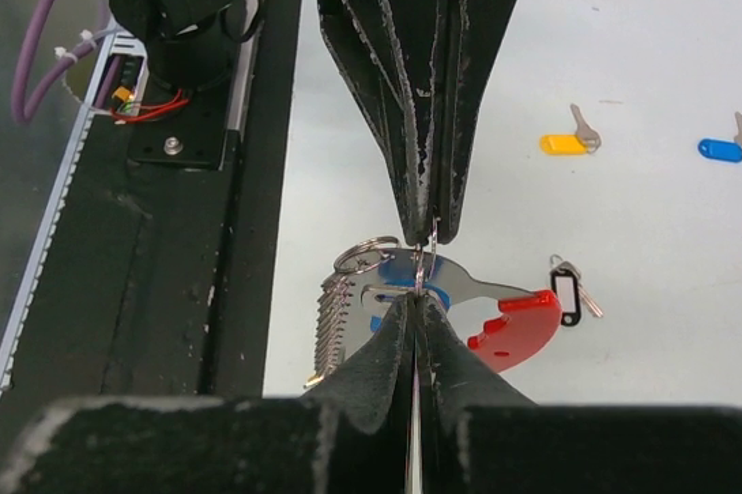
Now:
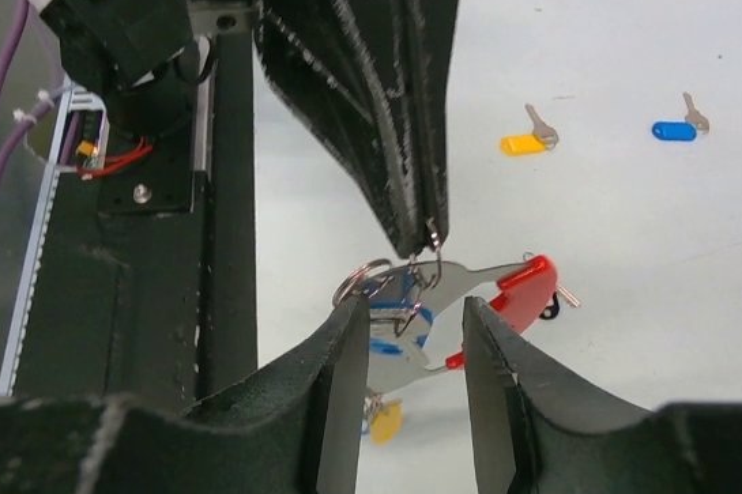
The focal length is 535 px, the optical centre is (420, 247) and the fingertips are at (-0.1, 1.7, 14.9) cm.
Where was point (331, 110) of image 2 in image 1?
[377, 78]
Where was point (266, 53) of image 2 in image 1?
[323, 5]
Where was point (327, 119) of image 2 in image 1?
[372, 85]
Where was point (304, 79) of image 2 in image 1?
[355, 40]
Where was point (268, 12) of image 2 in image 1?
out of view
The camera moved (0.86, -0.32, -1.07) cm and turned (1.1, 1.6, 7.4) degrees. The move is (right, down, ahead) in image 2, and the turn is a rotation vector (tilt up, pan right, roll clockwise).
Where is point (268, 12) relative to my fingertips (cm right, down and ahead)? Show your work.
In image 1: out of view, so can't triangulate
Estimated depth: about 15.5 cm
Right of the camera = (x - centre x) * depth / focal length = (268 - 420) * 15.5 / 535 = -4.4 cm
Down from the camera = (y - centre y) * depth / focal length = (12 - 247) * 15.5 / 535 = -6.8 cm
From the fingertips = (right, down, depth) - fingertips = (-4.4, -6.8, 15.5) - (-0.1, 1.7, 14.9) = (-4.3, -8.5, 0.6) cm
Between the fingers? no
